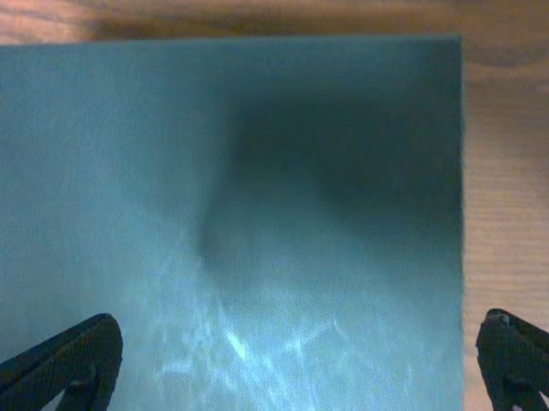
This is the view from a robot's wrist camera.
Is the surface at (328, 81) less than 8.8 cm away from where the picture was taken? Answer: no
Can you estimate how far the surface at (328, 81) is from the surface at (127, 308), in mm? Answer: about 116 mm
